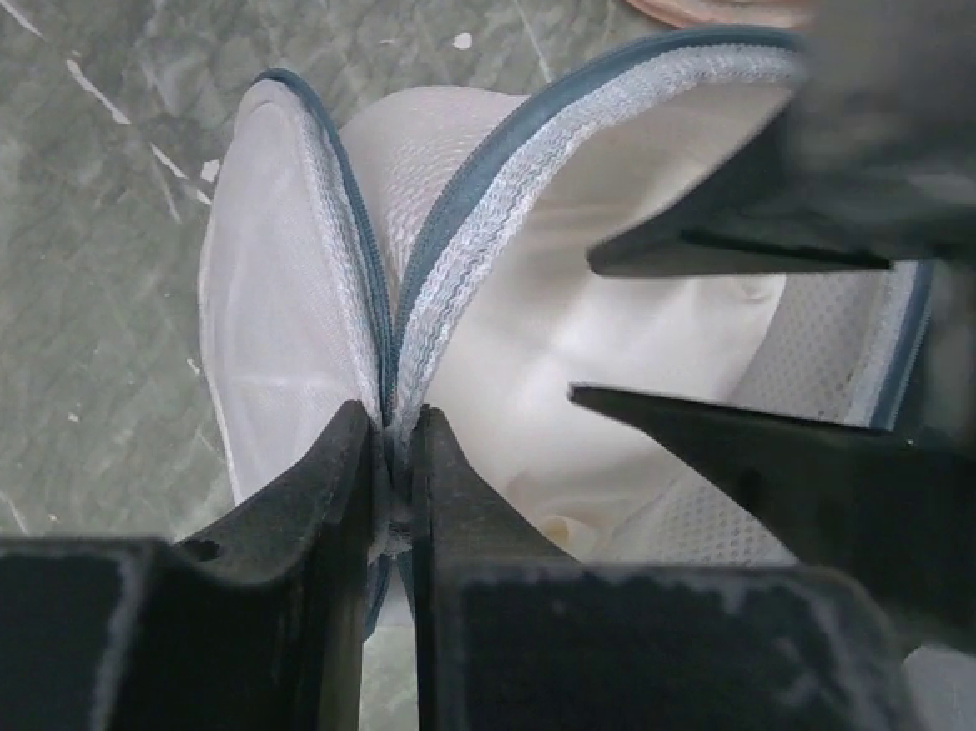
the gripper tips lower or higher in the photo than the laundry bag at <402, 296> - Lower.
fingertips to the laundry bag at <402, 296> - 3.1 centimetres.
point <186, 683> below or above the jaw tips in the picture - Below.
